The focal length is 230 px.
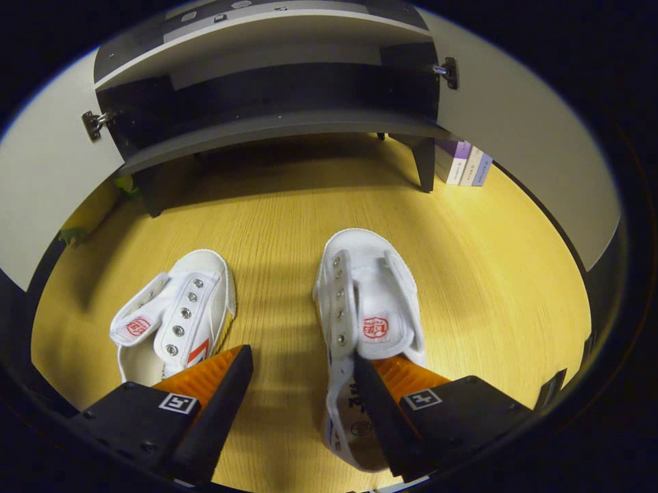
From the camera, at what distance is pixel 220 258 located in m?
0.189

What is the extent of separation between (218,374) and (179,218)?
29.0 cm

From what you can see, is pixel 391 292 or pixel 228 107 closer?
pixel 391 292

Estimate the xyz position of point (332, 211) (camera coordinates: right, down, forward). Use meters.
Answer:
(0.005, -0.052, 0.284)

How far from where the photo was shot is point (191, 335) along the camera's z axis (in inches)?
4.56

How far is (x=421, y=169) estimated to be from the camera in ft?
0.946

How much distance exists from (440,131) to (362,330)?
0.265 metres

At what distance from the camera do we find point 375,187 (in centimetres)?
32.1

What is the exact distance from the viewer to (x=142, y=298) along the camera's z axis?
116mm

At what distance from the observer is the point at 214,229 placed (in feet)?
0.865

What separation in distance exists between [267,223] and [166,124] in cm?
37.6

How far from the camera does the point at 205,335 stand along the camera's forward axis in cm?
12.8

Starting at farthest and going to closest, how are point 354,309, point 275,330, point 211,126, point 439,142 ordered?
point 439,142, point 211,126, point 275,330, point 354,309

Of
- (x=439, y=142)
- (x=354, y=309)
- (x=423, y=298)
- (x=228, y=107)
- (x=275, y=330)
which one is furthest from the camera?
(x=228, y=107)

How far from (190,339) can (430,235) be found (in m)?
0.279

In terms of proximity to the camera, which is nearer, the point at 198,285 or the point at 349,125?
the point at 198,285

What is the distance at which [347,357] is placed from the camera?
0.381 ft

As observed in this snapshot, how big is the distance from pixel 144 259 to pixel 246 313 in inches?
7.52

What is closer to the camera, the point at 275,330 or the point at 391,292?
the point at 391,292

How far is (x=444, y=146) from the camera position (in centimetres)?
30.2

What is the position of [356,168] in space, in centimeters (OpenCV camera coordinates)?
(5.1, -15.6, 36.1)

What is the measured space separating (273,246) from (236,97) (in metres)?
0.436

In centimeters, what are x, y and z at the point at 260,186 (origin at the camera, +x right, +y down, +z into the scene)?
(-10.8, -11.1, 32.7)
